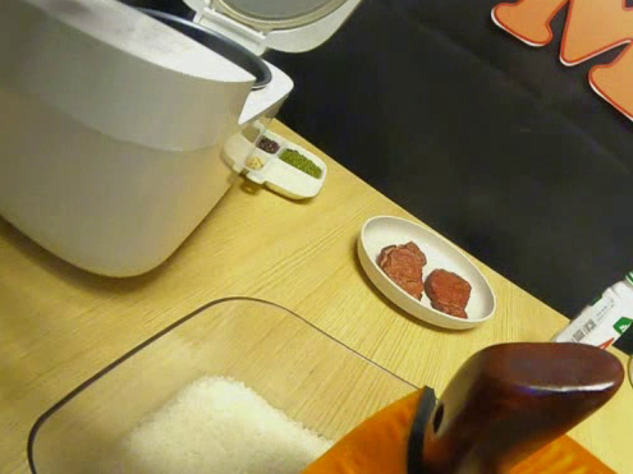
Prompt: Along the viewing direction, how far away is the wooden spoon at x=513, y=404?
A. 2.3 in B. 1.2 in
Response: A

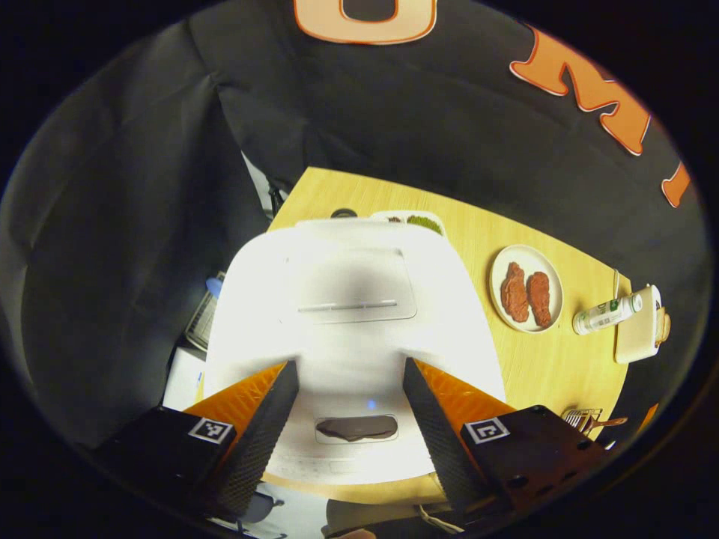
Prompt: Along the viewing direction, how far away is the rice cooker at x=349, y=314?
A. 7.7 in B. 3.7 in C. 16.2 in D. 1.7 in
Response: A

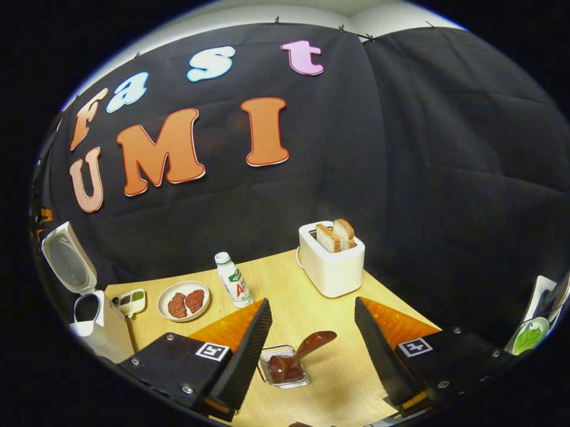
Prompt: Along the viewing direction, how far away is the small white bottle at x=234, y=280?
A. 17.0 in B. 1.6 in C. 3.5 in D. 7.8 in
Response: A

